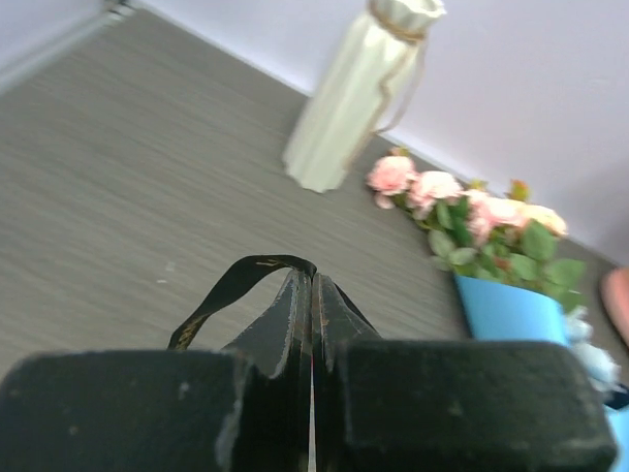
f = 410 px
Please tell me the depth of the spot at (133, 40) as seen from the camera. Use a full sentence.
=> The picture puts the spot at (133, 40) at a depth of 0.542m.
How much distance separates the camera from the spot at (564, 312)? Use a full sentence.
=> Along the camera's viewing axis, the spot at (564, 312) is 0.460m out.
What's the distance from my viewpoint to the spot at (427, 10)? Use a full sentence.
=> From the lens, the spot at (427, 10) is about 0.364m away.
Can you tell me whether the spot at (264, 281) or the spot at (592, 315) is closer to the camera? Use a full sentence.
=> Between the spot at (264, 281) and the spot at (592, 315), the one closer to the camera is the spot at (264, 281).
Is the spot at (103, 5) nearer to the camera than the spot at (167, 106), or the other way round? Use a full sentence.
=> In the depth comparison of the spot at (167, 106) and the spot at (103, 5), the closer one is the spot at (167, 106).
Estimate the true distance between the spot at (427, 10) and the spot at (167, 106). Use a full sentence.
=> In the real scene, the spot at (427, 10) and the spot at (167, 106) are separated by 0.315m, point to point.
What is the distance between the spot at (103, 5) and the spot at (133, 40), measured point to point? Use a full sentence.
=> The spot at (103, 5) and the spot at (133, 40) are 0.120m apart.
